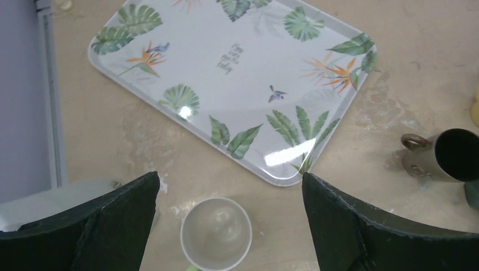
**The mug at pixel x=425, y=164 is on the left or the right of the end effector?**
right

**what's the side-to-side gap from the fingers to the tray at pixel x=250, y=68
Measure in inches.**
right by 0.8

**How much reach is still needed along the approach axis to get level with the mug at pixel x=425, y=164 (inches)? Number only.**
4.0

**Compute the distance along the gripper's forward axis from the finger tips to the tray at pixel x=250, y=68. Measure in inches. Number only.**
11.4

